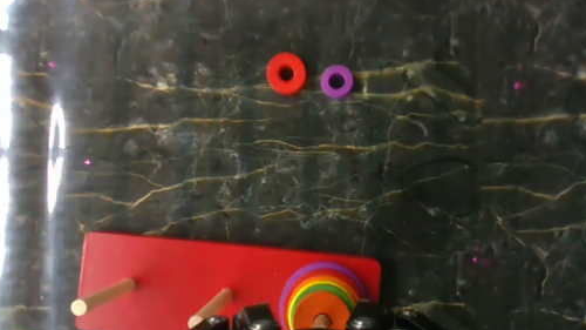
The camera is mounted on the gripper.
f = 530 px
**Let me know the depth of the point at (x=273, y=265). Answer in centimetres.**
31.8 cm

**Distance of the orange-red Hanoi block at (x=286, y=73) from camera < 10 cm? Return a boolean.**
false

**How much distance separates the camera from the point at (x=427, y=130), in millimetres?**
320 mm

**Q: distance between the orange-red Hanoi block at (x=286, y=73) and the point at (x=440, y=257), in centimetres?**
14.7 cm

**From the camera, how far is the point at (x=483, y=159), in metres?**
0.316 m

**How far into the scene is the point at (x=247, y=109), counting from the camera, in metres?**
0.331 m

